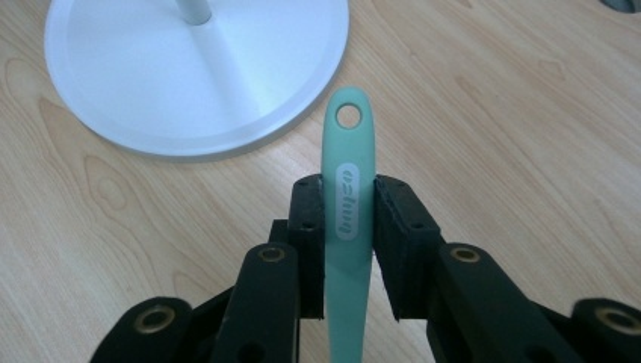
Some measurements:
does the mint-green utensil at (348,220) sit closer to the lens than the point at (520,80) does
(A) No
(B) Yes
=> (B) Yes
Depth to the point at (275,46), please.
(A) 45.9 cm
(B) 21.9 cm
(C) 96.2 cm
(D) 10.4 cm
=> (B) 21.9 cm
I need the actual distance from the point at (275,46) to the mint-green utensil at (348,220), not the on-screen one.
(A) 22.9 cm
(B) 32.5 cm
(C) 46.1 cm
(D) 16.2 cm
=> (D) 16.2 cm
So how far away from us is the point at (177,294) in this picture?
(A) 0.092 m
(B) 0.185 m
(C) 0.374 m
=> (B) 0.185 m
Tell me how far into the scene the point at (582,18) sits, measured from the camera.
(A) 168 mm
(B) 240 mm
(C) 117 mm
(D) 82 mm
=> (B) 240 mm
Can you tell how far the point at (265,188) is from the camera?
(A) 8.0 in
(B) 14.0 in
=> (A) 8.0 in
